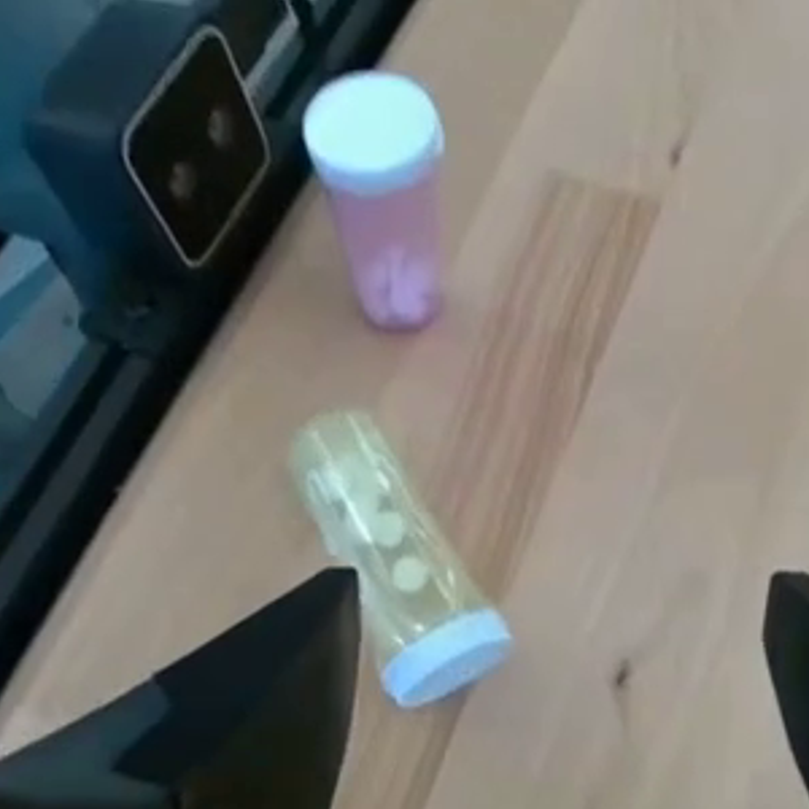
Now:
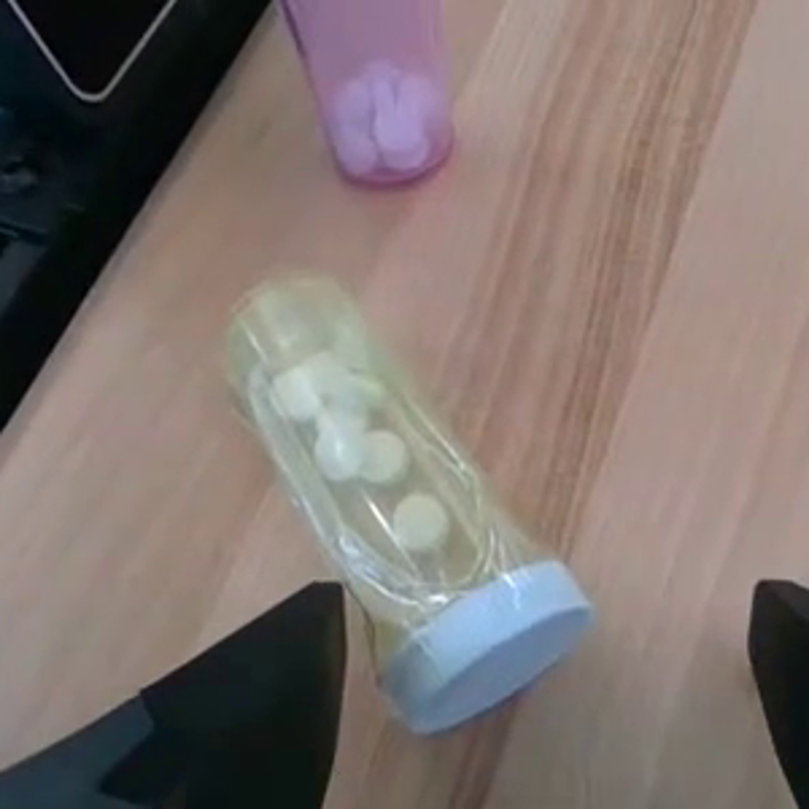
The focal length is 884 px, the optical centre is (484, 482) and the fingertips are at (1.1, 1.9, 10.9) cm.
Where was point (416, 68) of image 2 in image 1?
[419, 255]
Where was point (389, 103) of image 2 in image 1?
[402, 284]
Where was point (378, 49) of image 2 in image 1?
[394, 242]
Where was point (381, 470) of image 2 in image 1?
[387, 538]
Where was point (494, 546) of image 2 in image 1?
[455, 594]
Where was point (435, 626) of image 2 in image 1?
[417, 645]
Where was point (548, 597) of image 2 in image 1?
[486, 630]
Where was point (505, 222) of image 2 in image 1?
[476, 361]
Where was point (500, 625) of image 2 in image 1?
[455, 646]
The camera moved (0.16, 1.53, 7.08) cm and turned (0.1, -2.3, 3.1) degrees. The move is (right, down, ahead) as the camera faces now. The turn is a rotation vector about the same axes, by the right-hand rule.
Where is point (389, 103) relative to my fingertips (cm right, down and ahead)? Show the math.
Same point in image 1: (402, 284)
Lens distortion: small
With the camera's turn undone = (402, 284) rotated by (-0.1, 2.3, -3.1) degrees = (427, 290)
Shift in y = 290 − 103 = 187 px
Pixels from centre = 290 − 482 = -192 px
Depth = (focal length × move down − pixels from centre × move ahead) / shift = (884 × 1.53 − (-192) × 7.08) / 187 = (1352.52 − (-1359.36)) / 187 = 2711.88 / 187 = 14.5 cm
Right of the camera = (x − centre x) × depth / focal length = (389 − 484) × 14.5 / 884 = -1.6 cm
Down from the camera = (y − centre y) × depth / focal length = (103 − 482) × 14.5 / 884 = -6.2 cm
Offset = (right, down, depth) − fingertips = (-1.6, -6.2, 14.5) − (1.1, 1.9, 10.9) = (-2.7, -8.1, 3.6) cm
Between the fingers? no
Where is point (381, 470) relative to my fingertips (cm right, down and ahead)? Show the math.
Same point in image 1: (387, 538)
Lens distortion: small
With the camera's turn undone = (387, 538) rotated by (-0.1, 2.3, -3.1) degrees = (426, 544)
Shift in y = 544 − 470 = 74 px
Pixels from centre = 544 − 482 = 62 px
Depth = (focal length × move down − pixels from centre × move ahead) / shift = (884 × 1.53 − 62 × 7.08) / 74 = (1352.52 − 438.96) / 74 = 913.56 / 74 = 12.3 cm
Right of the camera = (x − centre x) × depth / focal length = (381 − 484) × 12.3 / 884 = -1.4 cm
Down from the camera = (y − centre y) × depth / focal length = (470 − 482) × 12.3 / 884 = -0.2 cm
Offset = (right, down, depth) − fingertips = (-1.4, -0.2, 12.3) − (1.1, 1.9, 10.9) = (-2.5, -2.1, 1.4) cm
Between the fingers? no
